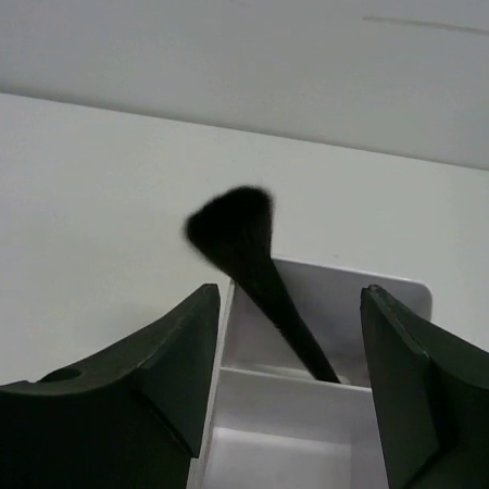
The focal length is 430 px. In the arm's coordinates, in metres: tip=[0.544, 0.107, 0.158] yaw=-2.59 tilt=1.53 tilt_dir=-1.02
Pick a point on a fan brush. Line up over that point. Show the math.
Fan brush: at (230, 230)
Going straight down, the gripper lands at: (253, 423)
Gap right in the picture ≈ -0.022 m
Gap up in the picture ≈ 0.030 m
Picture right, in the arm's axes = (cos(yaw), sin(yaw)) = (cos(-2.59), sin(-2.59)) = (-0.852, -0.524)
Picture up, in the arm's axes = (-sin(yaw), cos(yaw)) = (0.524, -0.852)
Move = gap right × picture right + gap up × picture up = -0.022 × (-0.852, -0.524) + 0.030 × (0.524, -0.852) = (0.034, -0.014) m
Target = tip + move = (0.544, 0.107) + (0.034, -0.014) = (0.578, 0.093) m
Distance to move = √(0.034² + (-0.014)²) = 0.037 m
Lined up before the move (within 0.02 m)? 0.037 ≥ 0.02, so no
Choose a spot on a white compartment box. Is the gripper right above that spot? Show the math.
White compartment box: at (286, 429)
Going straight down, the gripper lands at: (253, 423)
Gap right in the picture ≈ 0.019 m
Gap up in the picture ≈ -0.008 m
Picture right, in the arm's axes = (cos(yaw), sin(yaw)) = (cos(-2.59), sin(-2.59)) = (-0.852, -0.524)
Picture up, in the arm's axes = (-sin(yaw), cos(yaw)) = (0.524, -0.852)
Move = gap right × picture right + gap up × picture up = 0.019 × (-0.852, -0.524) + (-0.008) × (0.524, -0.852) = (-0.020, -0.003) m
Target = tip + move = (0.544, 0.107) + (-0.020, -0.003) = (0.524, 0.104) m
Distance to move = √((-0.020)² + (-0.003)²) = 0.02022 m
Lined up (within 0.02 m)? 0.02022 ≥ 0.02, so no
